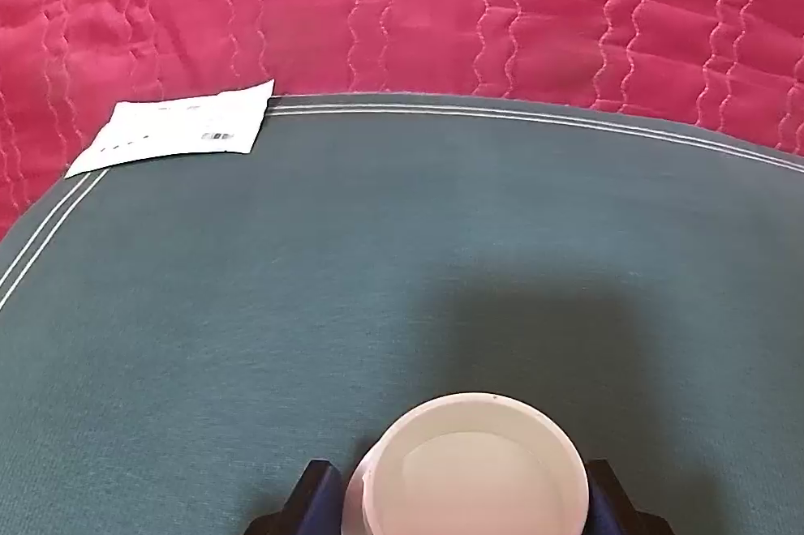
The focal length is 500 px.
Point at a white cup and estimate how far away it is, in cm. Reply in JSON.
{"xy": [475, 484], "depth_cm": 10.5}
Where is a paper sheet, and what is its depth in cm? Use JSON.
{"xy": [222, 121], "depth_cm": 29.1}
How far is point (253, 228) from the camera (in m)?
0.219
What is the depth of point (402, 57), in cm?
34.2
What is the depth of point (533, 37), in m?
0.336
